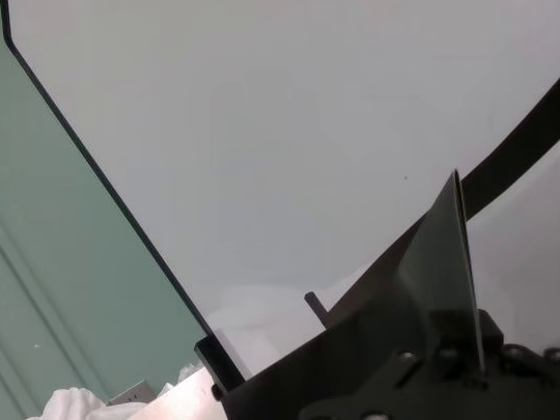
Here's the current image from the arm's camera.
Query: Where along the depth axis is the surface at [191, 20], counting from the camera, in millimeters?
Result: 427 mm.
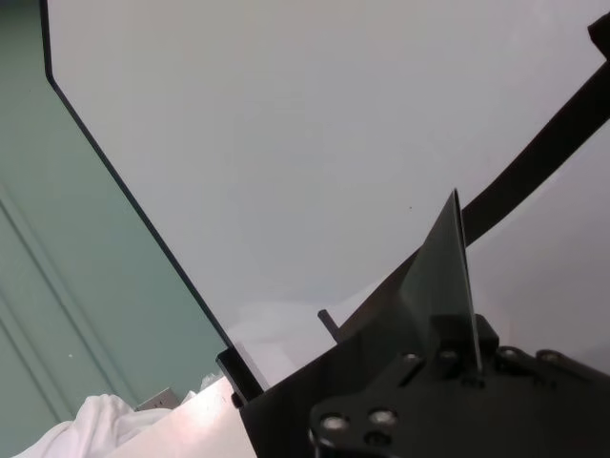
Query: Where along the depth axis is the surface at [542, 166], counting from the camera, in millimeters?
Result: 269 mm.
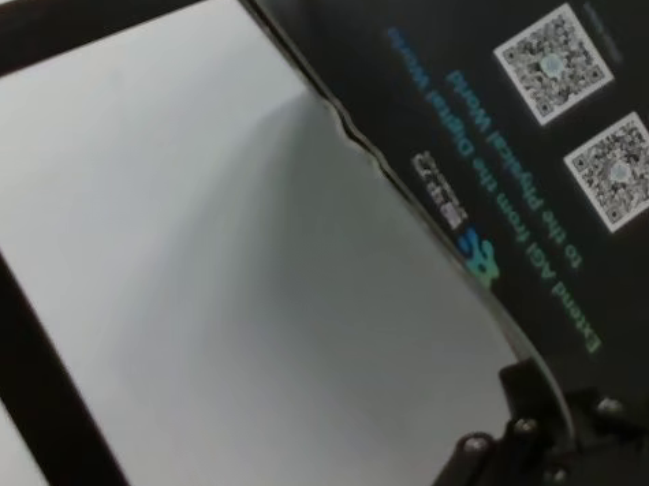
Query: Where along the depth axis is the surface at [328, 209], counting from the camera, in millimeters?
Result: 238 mm.
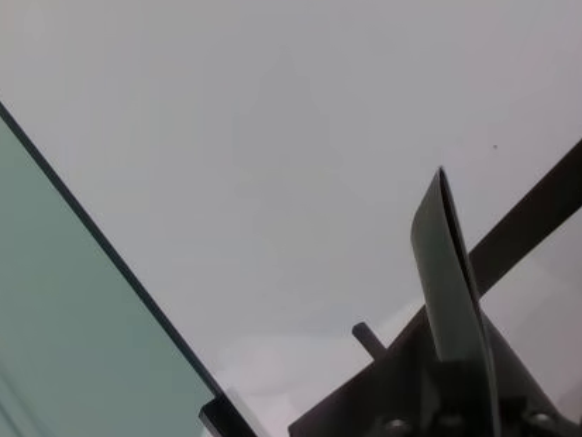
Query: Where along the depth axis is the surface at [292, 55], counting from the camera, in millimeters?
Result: 400 mm.
